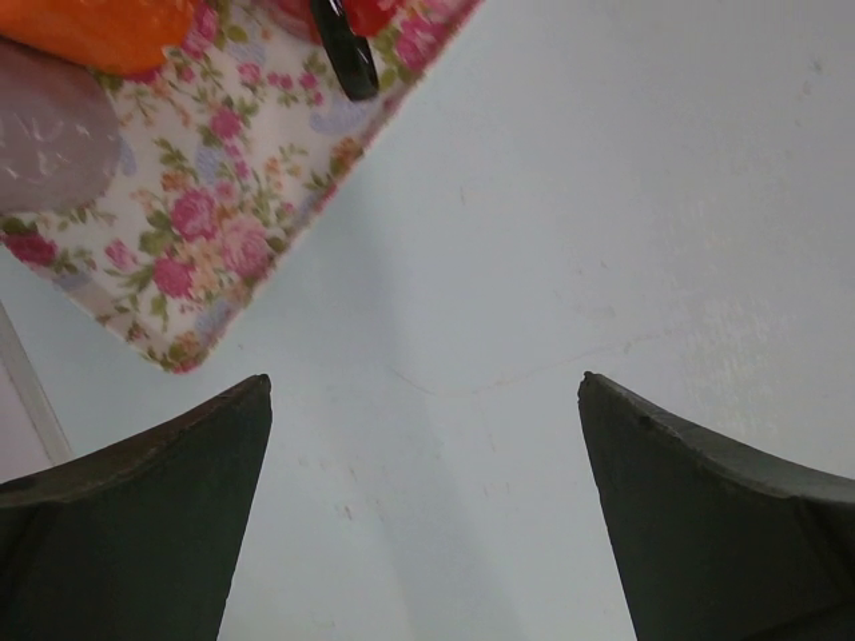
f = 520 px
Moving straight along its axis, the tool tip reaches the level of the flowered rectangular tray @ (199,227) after 15.3 cm.
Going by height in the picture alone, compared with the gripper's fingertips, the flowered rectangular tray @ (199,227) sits higher.
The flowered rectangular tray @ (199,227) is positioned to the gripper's left.
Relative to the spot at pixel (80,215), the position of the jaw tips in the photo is lower.
